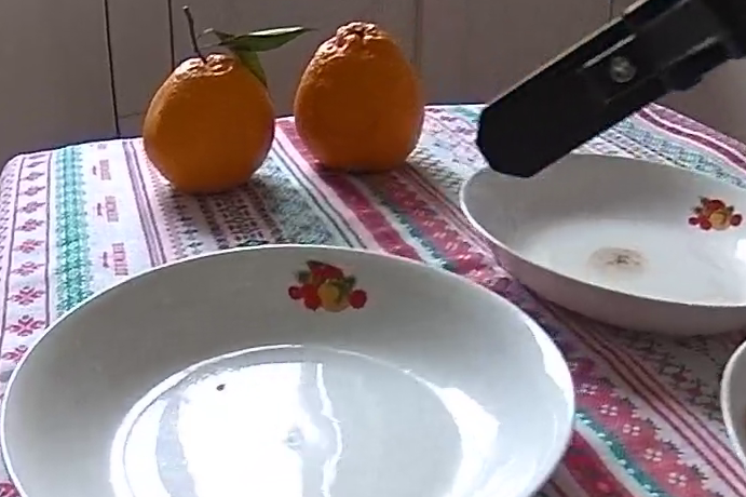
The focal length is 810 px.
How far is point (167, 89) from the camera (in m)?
0.434
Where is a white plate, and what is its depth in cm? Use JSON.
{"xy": [275, 417], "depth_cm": 28.3}
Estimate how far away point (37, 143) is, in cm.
101.4
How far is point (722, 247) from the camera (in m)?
0.413
